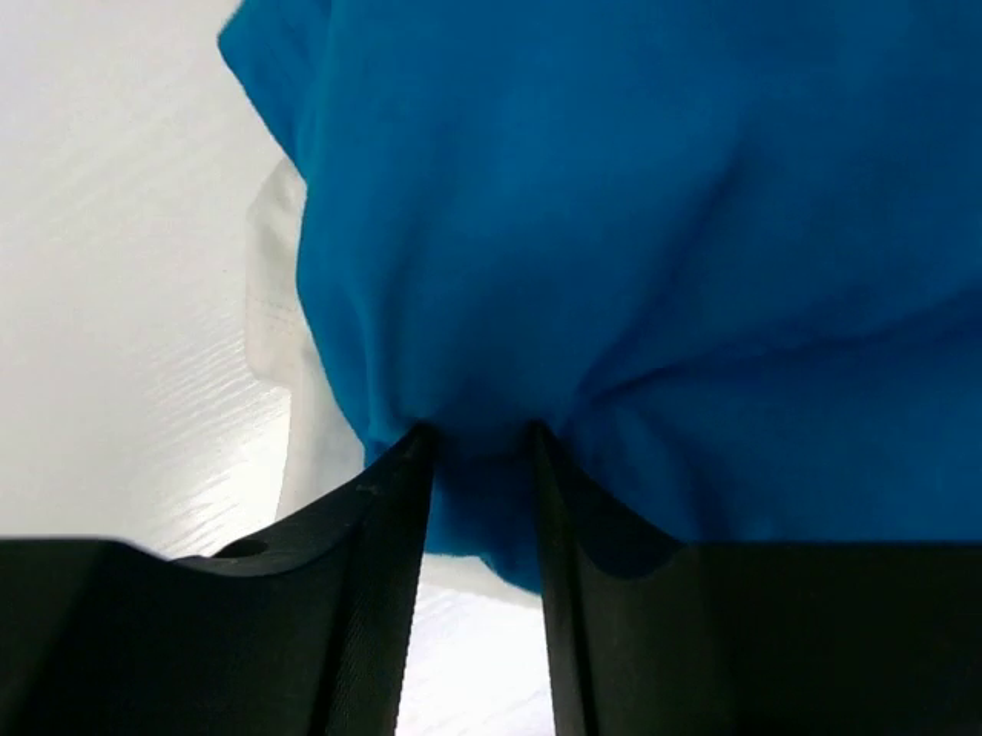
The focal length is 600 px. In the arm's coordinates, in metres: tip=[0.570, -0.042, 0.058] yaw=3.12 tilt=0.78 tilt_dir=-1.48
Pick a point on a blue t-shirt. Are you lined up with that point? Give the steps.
Blue t-shirt: at (645, 230)
Going straight down, the gripper lands at: (481, 440)
Offset right in the picture ~ 0.037 m
Offset up in the picture ~ 0.048 m
Picture right, in the arm's axes = (cos(yaw), sin(yaw)) = (cos(3.12), sin(3.12)) = (-1.000, 0.022)
Picture up, in the arm's axes = (-sin(yaw), cos(yaw)) = (-0.022, -1.000)
Move = offset right * picture right + offset up * picture up = 0.037 * (-1.000, 0.022) + 0.048 * (-0.022, -1.000) = (-0.038, -0.047) m
Target = tip + move = (0.570, -0.042) + (-0.038, -0.047) = (0.532, -0.089) m
Distance to move = sqrt((-0.038)**2 + (-0.047)**2) = 0.060 m
Lined up (within 0.02 m)? 0.060 >= 0.02, so no
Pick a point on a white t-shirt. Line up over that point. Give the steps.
White t-shirt: at (276, 330)
Going straight down, the gripper lands at: (481, 440)
Offset right in the picture ~ -0.066 m
Offset up in the picture ~ 0.026 m
Picture right, in the arm's axes = (cos(yaw), sin(yaw)) = (cos(3.12), sin(3.12)) = (-1.000, 0.022)
Picture up, in the arm's axes = (-sin(yaw), cos(yaw)) = (-0.022, -1.000)
Move = offset right * picture right + offset up * picture up = -0.066 * (-1.000, 0.022) + 0.026 * (-0.022, -1.000) = (0.065, -0.027) m
Target = tip + move = (0.570, -0.042) + (0.065, -0.027) = (0.635, -0.069) m
Distance to move = sqrt(0.065**2 + (-0.027)**2) = 0.070 m
Lined up to begin with (within 0.02 m)? 0.070 >= 0.02, so no
